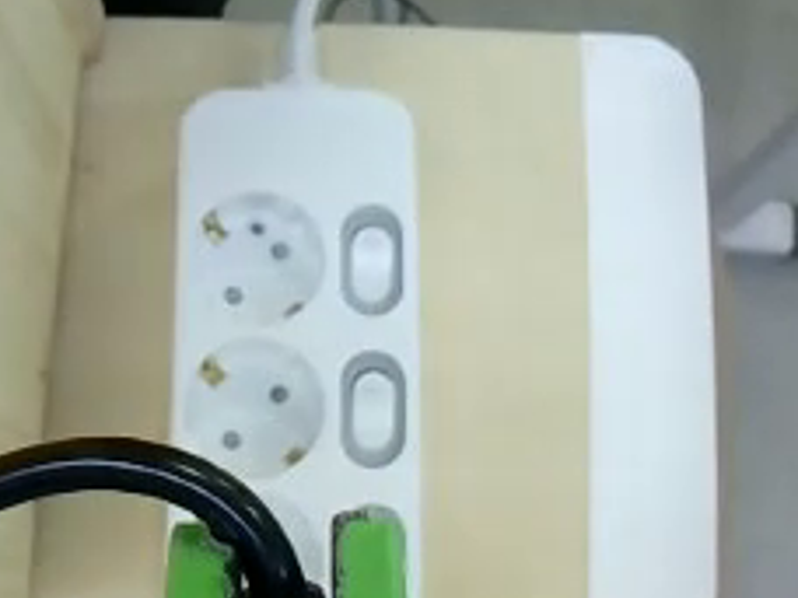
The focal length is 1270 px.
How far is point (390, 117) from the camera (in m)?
0.363
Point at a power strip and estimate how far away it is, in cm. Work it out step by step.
Pixel: (295, 187)
Opposite edges: (176, 365), (418, 365)
Apparent span = 418 - 176 = 242 px
Physical span ≈ 6.7 cm
Depth = focal length × physical span / apparent span = 1270 × 6.7 / 242 = 35.2 cm
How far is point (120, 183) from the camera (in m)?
0.401
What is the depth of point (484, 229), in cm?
39.5
